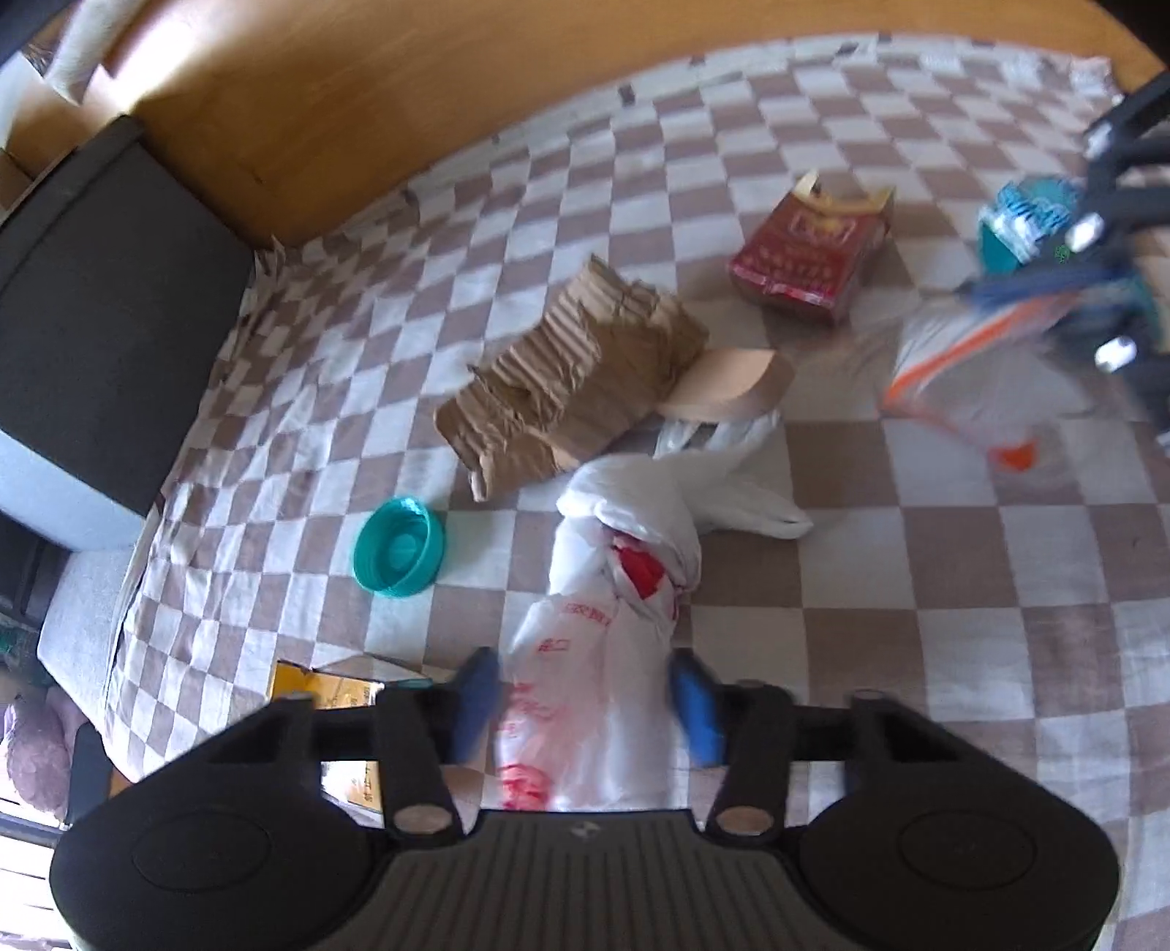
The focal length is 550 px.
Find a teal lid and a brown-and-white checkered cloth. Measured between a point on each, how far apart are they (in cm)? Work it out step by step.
Teal lid: pixel (398, 546), depth ≈ 26.4 cm
Brown-and-white checkered cloth: pixel (913, 622), depth ≈ 15.7 cm
Gap across the image ≈ 20.5 cm
Depth gap = 26.4 - 15.7 = 10.7 cm
Distance = √(gap across the image² + depth gap²) = √(20.5² + 10.7²) = 23.1 cm
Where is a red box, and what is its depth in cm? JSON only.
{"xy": [812, 248], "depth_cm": 20.6}
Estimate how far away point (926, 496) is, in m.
0.171
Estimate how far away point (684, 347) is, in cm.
21.3
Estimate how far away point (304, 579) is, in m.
0.296
